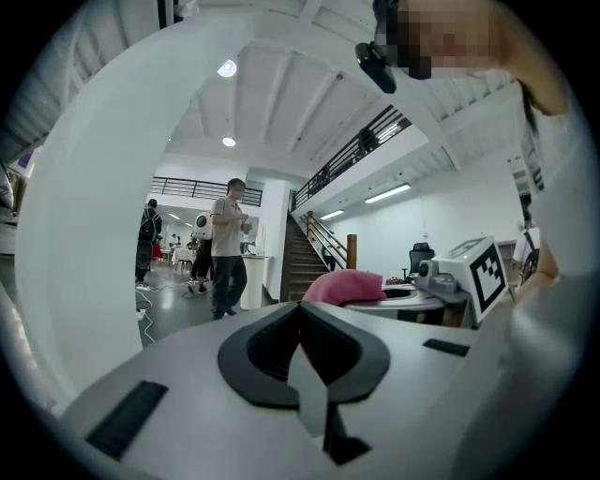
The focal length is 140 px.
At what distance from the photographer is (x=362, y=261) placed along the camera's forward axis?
13.098ft

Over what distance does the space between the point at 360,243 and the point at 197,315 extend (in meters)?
4.20

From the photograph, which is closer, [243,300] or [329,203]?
[243,300]

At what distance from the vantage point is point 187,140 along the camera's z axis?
4.68 metres

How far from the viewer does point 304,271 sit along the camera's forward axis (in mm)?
2948

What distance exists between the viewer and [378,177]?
2.57 metres

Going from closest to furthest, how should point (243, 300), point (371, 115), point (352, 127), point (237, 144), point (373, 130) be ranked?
point (243, 300) < point (373, 130) < point (371, 115) < point (352, 127) < point (237, 144)

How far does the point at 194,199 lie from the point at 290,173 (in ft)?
14.91

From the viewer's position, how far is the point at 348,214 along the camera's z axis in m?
4.70

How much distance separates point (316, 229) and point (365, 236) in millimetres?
1488

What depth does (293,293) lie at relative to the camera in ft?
7.46

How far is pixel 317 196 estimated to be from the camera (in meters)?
4.39

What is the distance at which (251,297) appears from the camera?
5.644 ft

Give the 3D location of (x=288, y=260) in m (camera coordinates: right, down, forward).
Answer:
(-0.180, 0.349, 2.163)

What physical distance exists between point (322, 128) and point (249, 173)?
13.508 ft

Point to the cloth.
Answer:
[344, 285]

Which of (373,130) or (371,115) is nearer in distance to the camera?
(373,130)

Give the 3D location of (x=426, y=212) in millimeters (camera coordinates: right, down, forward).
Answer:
(2626, -529, 2341)
